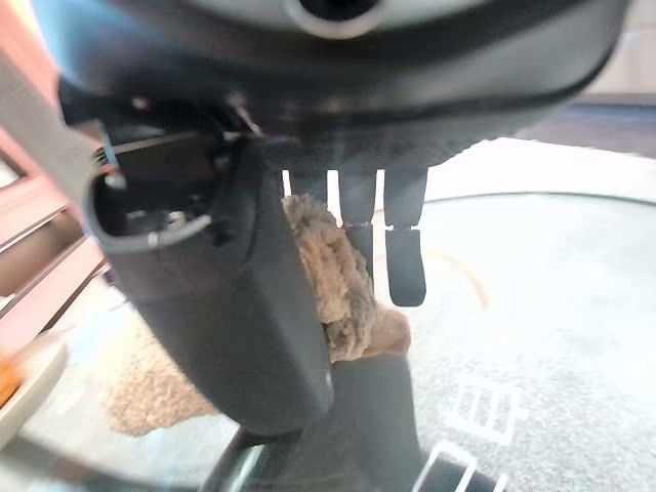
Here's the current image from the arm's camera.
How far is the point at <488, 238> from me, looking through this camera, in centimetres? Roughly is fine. roughly 21 centimetres
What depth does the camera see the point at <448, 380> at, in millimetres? roughly 142 millimetres
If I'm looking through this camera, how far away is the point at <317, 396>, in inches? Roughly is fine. roughly 3 inches
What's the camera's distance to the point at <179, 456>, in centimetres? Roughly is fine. roughly 19 centimetres
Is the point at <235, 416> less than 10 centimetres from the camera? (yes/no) yes
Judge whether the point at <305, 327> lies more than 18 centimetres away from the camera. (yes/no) no
